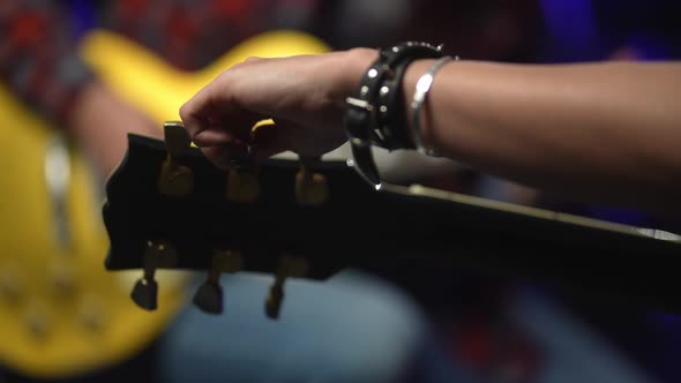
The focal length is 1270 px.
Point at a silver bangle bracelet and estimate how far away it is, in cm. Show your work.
Pixel: (420, 103)
Edge pixels: (417, 149), (438, 59)
Apparent span = sqrt((438 - 417)^2 + (149 - 59)^2) = 92 px
Actual span ≈ 5.2 cm
Depth = focal length * actual span / apparent span = 1270 * 5.2 / 92 = 71.8 cm
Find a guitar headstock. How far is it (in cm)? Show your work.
Pixel: (221, 217)
Edge pixels: (103, 212), (371, 198)
Apparent span = sqrt((371 - 103)^2 + (212 - 198)^2) = 268 px
Actual span ≈ 17.9 cm
Depth = focal length * actual span / apparent span = 1270 * 17.9 / 268 = 84.8 cm
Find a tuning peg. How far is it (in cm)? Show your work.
Pixel: (172, 165)
Edge pixels: (176, 121), (176, 196)
Apparent span = 196 - 121 = 75 px
Actual span ≈ 4.8 cm
Depth = focal length * actual span / apparent span = 1270 * 4.8 / 75 = 81.3 cm
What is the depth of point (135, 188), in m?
0.818
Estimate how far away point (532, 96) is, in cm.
68.1
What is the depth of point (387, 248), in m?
0.903
